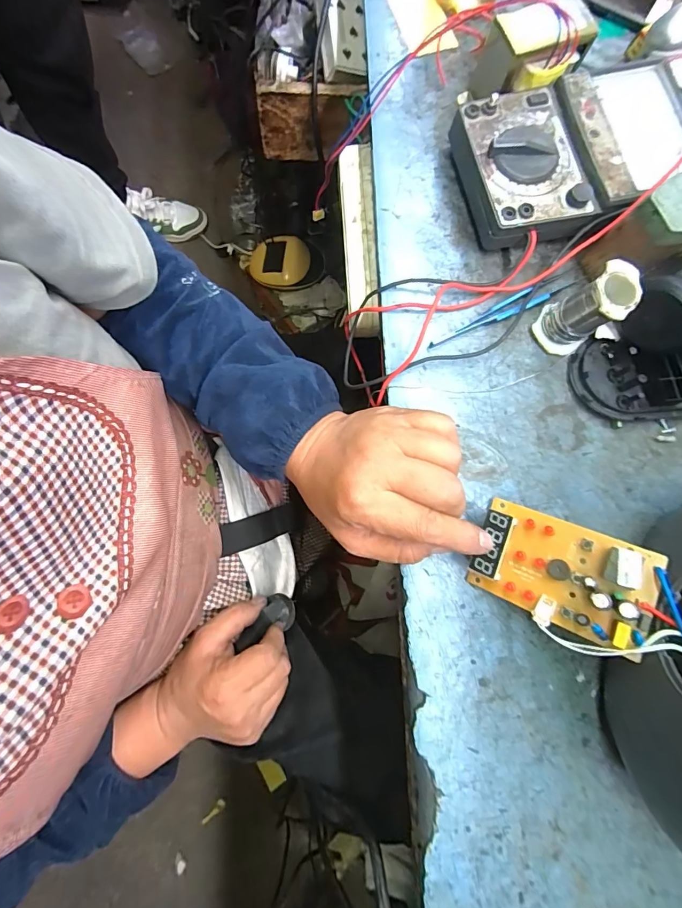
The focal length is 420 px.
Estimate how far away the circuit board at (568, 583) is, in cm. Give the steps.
Edges: (470, 560), (649, 623)
Real size parallel to the image plane ≈ 11.4 cm
Size in the image = √((649 - 470)² + (623 - 560)²) = 190 px
Distance from the camera = focal length × real size / size in the image = 420 × 11.4 / 190 = 25.2 cm
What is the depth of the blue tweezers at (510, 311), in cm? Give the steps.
Edges: (429, 344), (575, 280)
Real size parallel to the image plane ≈ 12.2 cm
Size in the image = √((575 - 429)² + (344 - 280)²) = 159 px
Distance from the camera = focal length × real size / size in the image = 420 × 12.2 / 159 = 32.2 cm
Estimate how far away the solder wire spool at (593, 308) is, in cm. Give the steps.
Edges: (537, 344), (640, 273)
Real size parallel to the image plane ≈ 8.6 cm
Size in the image = √((640 - 537)² + (344 - 273)²) = 125 px
Distance from the camera = focal length × real size / size in the image = 420 × 8.6 / 125 = 28.9 cm
